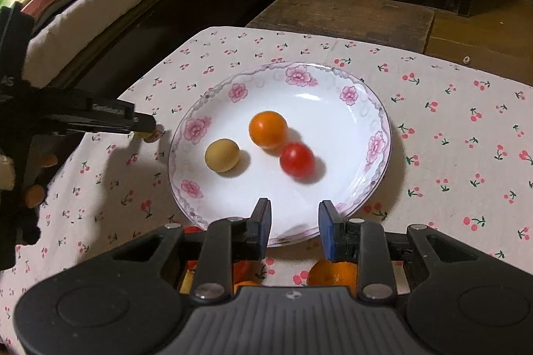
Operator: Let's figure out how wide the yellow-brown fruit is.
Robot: 1.2 inches
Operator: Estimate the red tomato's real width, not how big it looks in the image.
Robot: 1.0 inches
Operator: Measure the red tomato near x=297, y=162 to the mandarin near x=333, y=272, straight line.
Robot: 3.4 inches
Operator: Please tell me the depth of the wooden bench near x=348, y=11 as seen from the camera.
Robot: 16.2 inches
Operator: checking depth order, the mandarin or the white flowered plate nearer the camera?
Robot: the mandarin
